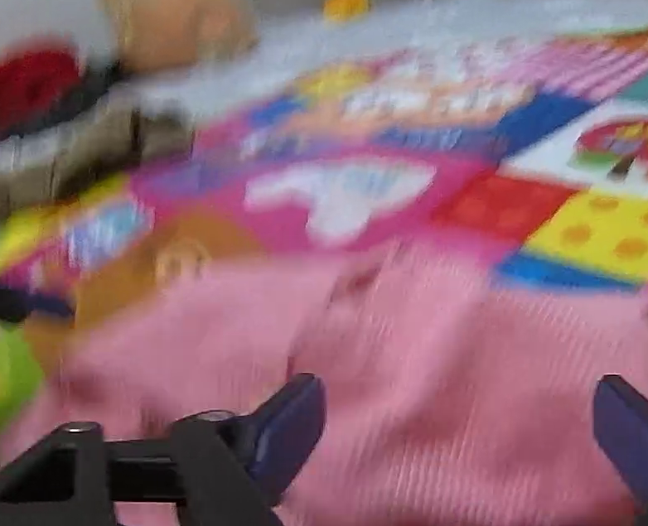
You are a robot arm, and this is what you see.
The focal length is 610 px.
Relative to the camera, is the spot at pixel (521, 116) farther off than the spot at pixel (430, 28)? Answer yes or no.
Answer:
No.
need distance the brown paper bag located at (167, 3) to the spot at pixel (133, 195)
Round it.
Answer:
~30 in
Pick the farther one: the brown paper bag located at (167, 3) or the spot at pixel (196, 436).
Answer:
The brown paper bag located at (167, 3) is further away.
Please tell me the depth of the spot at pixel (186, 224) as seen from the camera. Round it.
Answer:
Its depth is about 20 in.
